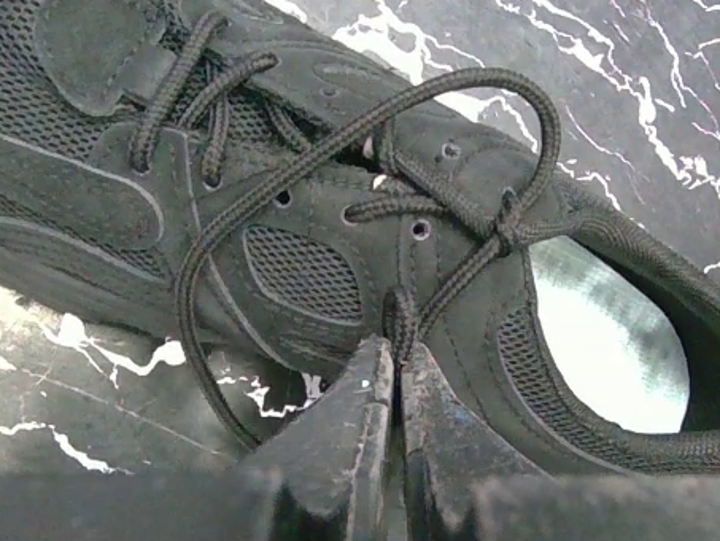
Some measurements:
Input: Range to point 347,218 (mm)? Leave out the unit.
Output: 146
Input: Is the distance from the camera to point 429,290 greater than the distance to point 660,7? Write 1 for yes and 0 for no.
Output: 0
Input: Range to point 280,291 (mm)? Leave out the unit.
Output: 156
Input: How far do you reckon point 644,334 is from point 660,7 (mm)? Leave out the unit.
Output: 187
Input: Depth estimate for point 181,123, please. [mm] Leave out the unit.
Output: 150
